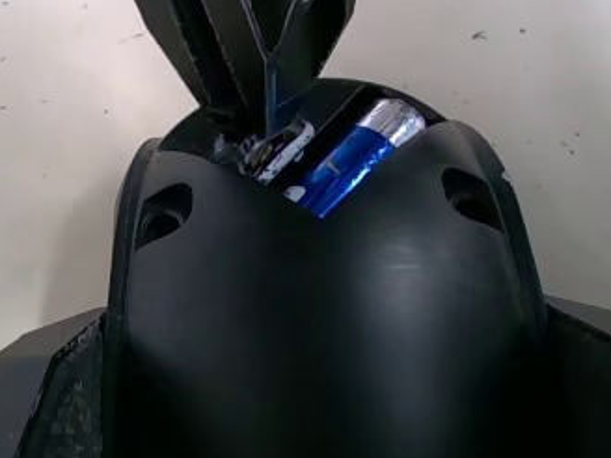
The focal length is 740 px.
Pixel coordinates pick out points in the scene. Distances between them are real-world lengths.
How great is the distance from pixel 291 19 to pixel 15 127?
0.220 feet

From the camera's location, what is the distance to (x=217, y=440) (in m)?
0.079

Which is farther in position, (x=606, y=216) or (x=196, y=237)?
(x=606, y=216)

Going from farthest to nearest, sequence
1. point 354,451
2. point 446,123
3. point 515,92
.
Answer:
point 515,92 → point 446,123 → point 354,451

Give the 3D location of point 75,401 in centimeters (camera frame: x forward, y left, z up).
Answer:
(7.4, 2.4, -1.8)

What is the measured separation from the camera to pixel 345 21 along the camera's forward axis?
102 mm

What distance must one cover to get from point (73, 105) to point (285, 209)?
61 mm

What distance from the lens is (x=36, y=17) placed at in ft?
0.477

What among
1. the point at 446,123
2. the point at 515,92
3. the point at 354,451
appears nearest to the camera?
the point at 354,451

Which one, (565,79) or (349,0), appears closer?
(349,0)

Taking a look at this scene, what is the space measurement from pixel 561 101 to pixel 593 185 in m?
0.019

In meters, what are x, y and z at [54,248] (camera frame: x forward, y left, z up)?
(0.117, 0.041, -0.003)

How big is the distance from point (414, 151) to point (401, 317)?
25 mm

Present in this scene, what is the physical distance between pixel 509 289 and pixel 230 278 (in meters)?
0.035

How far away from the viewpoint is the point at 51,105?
133mm

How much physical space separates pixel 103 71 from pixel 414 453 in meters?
0.094

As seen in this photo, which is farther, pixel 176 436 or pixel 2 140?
pixel 2 140

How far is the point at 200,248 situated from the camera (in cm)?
9.2

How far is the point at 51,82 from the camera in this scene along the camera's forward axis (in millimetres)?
136

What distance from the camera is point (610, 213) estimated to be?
0.407ft

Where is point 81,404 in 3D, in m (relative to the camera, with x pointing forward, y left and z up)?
(0.077, 0.024, -0.019)

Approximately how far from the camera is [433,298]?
0.292 ft

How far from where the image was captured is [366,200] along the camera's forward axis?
0.095m
